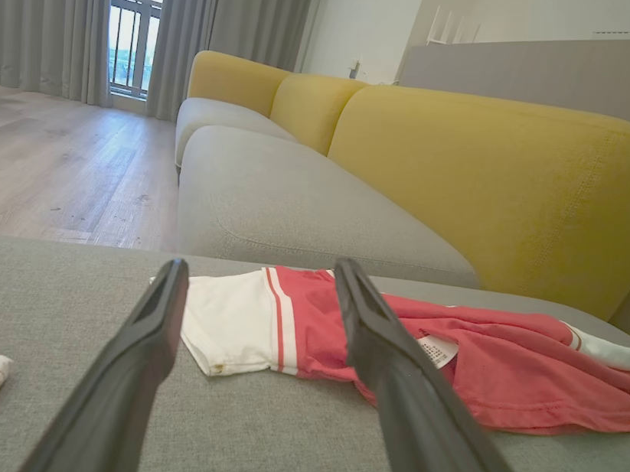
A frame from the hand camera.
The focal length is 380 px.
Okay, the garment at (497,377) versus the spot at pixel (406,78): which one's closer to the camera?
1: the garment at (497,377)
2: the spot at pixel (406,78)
1: the garment at (497,377)
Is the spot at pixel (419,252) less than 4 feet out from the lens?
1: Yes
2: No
1: Yes
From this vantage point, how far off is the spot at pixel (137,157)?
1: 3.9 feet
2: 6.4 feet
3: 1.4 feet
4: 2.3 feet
2: 6.4 feet
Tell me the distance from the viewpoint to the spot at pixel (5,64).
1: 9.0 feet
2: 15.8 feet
1: 9.0 feet
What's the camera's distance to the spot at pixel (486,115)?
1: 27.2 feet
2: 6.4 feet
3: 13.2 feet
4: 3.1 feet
4: 3.1 feet
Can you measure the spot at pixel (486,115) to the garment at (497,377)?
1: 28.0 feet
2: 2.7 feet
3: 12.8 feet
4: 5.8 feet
2: 2.7 feet
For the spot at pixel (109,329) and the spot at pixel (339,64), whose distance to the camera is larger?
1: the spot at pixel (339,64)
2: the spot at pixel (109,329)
1: the spot at pixel (339,64)
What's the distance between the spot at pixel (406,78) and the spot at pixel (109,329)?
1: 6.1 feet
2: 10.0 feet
1: 6.1 feet
